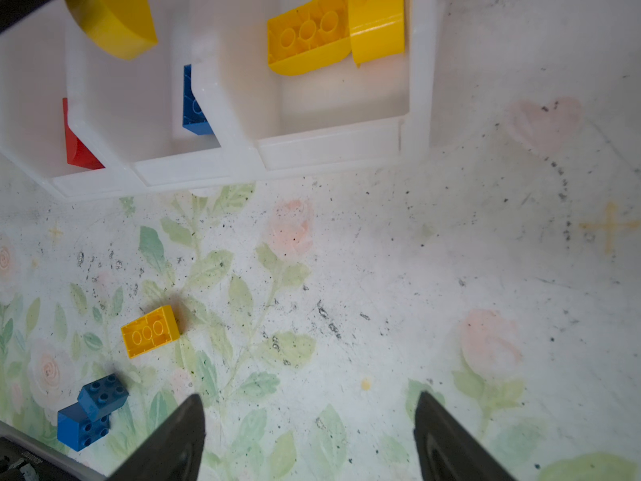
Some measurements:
**Kindly provide the distance between point column 351, row 90 and point column 291, row 121.
[A] 0.05 m
[B] 0.19 m
[C] 0.03 m
[D] 0.10 m**
A

**I'd like the distance from the camera to point column 116, row 463.
[A] 0.20 m
[B] 0.29 m**
B

**What is the distance between the camera and point column 351, row 90?
[A] 0.14 m
[B] 0.21 m
[C] 0.30 m**
B

**what is distance of point column 49, row 247 to the camera
[A] 0.34 m
[B] 0.05 m
[C] 0.18 m
[D] 0.10 m**
A

